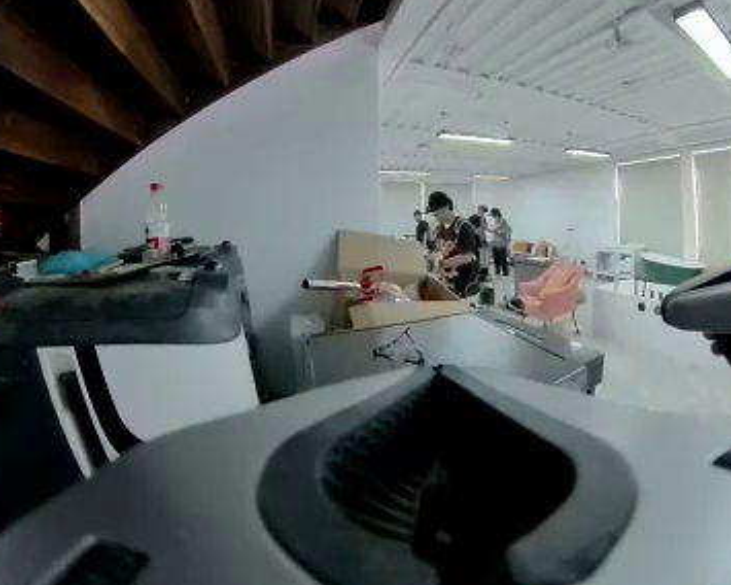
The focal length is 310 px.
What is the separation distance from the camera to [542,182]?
608.6cm

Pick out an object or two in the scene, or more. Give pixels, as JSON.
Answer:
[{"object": "white machine", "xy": [112, 355]}, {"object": "wooden spiral staircase", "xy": [81, 3]}]

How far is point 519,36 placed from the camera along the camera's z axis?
5.433ft

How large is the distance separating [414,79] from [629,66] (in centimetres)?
214.7

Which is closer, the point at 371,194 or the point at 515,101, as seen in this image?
the point at 371,194

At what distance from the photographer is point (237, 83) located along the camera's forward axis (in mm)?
1452

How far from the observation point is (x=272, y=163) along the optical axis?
1704mm

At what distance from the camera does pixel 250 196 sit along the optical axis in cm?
172.3

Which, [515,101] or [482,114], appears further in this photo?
[482,114]

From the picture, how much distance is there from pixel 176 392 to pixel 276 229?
1.39 metres

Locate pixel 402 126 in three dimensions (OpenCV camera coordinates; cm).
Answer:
(49.2, -246.3, 415.8)

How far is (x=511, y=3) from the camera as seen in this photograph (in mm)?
1301

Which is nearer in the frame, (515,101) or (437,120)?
(515,101)

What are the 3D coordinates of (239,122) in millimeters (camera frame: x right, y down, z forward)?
(-754, -922, 1577)

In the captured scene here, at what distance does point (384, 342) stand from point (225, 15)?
58.37 inches

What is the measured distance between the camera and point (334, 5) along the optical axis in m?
1.28

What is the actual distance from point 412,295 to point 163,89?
163.6 cm

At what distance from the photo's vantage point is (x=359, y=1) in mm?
1239
